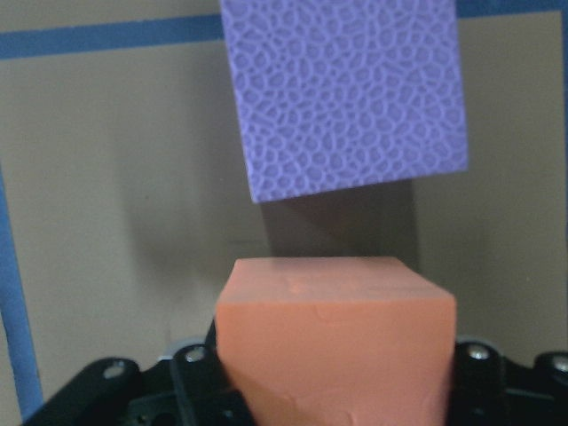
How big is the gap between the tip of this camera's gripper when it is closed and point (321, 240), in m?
0.031

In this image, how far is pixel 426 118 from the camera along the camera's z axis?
0.354 feet

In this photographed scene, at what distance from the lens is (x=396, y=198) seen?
0.176 meters

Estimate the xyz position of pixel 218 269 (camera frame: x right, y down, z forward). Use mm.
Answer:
(-30, 24, 173)

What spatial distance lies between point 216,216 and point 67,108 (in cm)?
7.1

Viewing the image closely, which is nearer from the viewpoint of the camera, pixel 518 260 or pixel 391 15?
pixel 391 15

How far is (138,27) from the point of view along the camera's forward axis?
15.9 centimetres

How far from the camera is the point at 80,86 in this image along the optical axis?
160mm

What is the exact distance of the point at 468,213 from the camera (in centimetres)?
17.9

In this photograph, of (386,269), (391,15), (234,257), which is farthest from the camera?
(234,257)

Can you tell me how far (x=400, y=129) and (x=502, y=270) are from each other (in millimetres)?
111

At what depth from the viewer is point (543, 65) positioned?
17.5cm

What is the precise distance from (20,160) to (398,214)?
15.3 centimetres

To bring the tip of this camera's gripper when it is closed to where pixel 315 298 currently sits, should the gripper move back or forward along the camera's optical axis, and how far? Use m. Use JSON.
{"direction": "back", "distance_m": 0.049}

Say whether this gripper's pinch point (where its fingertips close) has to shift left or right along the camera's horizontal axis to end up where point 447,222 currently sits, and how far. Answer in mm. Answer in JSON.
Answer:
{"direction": "right", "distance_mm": 56}

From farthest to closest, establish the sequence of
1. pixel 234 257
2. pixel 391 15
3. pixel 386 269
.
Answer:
1. pixel 234 257
2. pixel 386 269
3. pixel 391 15

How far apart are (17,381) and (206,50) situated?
0.156m

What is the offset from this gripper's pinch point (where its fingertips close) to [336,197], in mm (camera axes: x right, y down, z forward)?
(8, -45, 14)

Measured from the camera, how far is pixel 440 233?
17.9 centimetres

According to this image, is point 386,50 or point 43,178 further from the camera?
point 43,178

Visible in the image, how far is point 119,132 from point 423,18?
0.118 meters

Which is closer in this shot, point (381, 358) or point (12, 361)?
point (381, 358)

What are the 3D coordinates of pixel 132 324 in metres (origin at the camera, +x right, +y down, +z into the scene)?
(-0.066, 0.047, 0.172)

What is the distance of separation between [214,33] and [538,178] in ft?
0.490

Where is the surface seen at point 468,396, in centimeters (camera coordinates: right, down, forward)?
(3.7, 3.9, 8.7)

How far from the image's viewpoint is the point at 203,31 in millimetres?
162

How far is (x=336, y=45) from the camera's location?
10.4 centimetres
